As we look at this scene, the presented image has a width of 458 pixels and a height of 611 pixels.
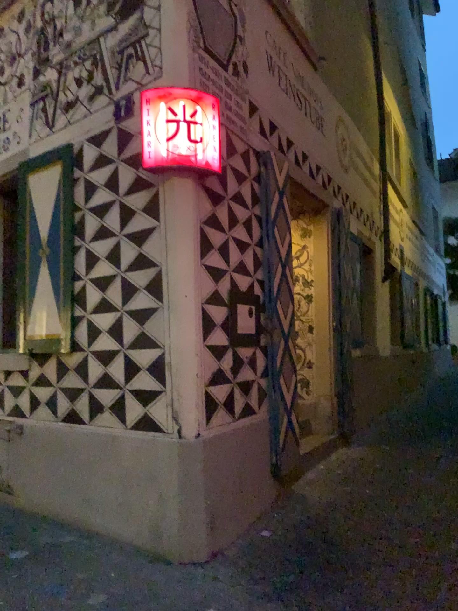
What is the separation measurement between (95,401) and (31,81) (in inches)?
113

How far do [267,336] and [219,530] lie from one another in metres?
1.49

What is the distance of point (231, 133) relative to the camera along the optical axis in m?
3.78

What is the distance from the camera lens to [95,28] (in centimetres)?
387

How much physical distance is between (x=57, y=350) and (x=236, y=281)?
5.00ft

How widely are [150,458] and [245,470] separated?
75 cm

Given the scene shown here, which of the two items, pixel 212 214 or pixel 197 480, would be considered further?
pixel 212 214

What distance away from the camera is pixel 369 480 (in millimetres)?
4422

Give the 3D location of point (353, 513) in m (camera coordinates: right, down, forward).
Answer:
(0.92, 1.57, 3.71)

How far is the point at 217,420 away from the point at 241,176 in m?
1.82

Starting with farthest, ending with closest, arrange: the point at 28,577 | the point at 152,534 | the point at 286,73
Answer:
the point at 286,73
the point at 152,534
the point at 28,577

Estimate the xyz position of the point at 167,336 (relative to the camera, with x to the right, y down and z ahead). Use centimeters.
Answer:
(-39, 24, 320)

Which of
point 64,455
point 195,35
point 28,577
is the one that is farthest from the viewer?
point 64,455

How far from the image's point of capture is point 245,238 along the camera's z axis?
385cm

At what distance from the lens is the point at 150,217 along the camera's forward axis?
342cm

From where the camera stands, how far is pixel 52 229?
13.3ft

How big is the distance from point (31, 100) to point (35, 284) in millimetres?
1682

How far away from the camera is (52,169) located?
4086 millimetres

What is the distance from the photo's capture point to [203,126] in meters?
3.32

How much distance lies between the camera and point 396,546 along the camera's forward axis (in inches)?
124

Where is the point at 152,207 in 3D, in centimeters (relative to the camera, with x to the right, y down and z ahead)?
(-51, -62, 343)

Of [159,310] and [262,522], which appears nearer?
[159,310]
